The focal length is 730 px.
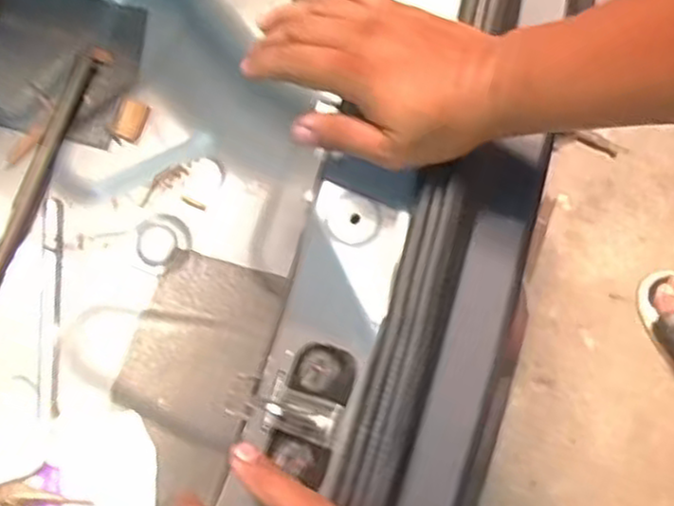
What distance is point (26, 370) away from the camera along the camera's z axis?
0.67 meters

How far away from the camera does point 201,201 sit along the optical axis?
2.327ft

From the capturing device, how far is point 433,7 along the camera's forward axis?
54.4cm

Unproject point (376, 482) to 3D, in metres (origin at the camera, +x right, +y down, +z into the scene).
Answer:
(0.024, 0.139, 0.443)

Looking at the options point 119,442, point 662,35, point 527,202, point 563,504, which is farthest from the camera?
point 563,504

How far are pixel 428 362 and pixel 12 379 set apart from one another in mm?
410

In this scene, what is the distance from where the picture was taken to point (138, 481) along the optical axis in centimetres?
64.9

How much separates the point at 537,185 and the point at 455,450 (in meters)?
0.20

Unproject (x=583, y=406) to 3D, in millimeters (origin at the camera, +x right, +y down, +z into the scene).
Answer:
(367, 229, 1093)

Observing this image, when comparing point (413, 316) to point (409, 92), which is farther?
point (413, 316)

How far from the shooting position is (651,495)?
1.07m

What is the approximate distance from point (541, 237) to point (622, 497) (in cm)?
39.9

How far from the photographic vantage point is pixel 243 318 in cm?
67.2

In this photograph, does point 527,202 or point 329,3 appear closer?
point 329,3

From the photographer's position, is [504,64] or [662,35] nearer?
[662,35]

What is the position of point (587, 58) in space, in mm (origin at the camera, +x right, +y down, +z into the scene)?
(135, -105, 395)

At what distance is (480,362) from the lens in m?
0.51

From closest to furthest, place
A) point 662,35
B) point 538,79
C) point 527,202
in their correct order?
point 662,35, point 538,79, point 527,202

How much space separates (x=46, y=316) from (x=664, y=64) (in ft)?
1.84

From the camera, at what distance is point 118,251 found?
70.0 centimetres

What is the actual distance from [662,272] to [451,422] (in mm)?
754

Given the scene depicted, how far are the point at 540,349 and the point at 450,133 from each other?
2.444 feet

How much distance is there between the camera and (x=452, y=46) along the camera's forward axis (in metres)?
0.44
